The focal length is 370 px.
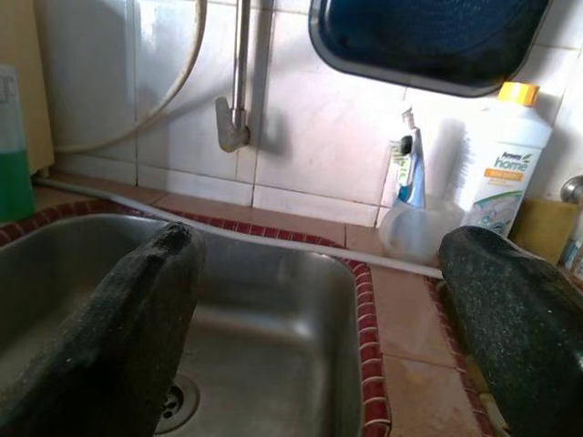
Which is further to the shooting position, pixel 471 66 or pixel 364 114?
pixel 364 114

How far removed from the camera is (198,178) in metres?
0.56

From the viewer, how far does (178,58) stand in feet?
1.66

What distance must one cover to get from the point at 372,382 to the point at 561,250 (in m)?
0.39

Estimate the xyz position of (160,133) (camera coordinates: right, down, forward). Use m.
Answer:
(-0.196, -0.119, 0.543)

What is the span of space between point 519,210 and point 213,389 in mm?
456

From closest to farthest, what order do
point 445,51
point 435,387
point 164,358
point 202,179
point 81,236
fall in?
point 164,358 → point 435,387 → point 445,51 → point 81,236 → point 202,179

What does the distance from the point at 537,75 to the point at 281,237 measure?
1.257 ft

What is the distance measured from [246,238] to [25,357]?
288mm

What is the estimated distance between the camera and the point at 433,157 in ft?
1.65

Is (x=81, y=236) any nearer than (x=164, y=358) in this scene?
No

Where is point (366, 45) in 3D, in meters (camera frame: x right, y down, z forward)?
(0.090, -0.200, 0.432)

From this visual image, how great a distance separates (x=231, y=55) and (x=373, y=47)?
0.19m

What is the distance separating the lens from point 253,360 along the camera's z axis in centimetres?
47.8

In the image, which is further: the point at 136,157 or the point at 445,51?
the point at 136,157

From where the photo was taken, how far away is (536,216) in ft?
1.58

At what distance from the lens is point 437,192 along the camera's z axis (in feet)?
1.69

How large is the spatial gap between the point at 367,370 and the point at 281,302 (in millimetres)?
232

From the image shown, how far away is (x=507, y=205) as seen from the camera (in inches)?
17.26

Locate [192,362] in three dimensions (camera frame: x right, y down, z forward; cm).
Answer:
(-12.7, 19.2, 46.3)

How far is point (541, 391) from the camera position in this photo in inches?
2.53

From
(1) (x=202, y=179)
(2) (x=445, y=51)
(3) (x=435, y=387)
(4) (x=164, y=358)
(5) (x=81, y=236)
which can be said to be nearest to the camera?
(4) (x=164, y=358)

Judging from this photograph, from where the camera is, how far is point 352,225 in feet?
1.79
